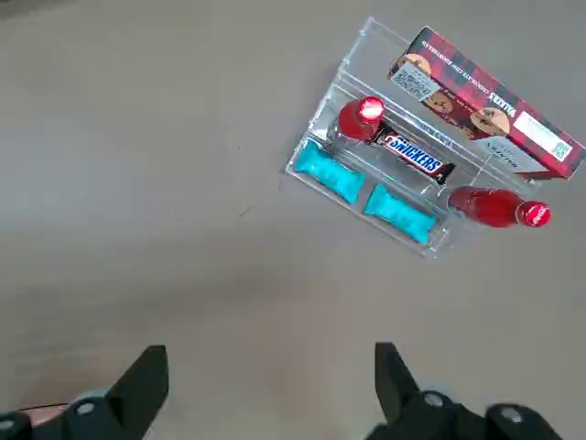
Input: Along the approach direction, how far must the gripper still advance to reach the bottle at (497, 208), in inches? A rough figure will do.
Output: 11 in
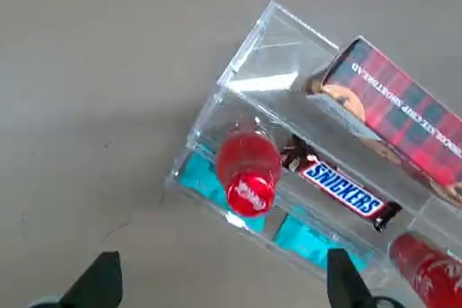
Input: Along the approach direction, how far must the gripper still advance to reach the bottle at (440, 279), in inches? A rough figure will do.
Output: 5 in
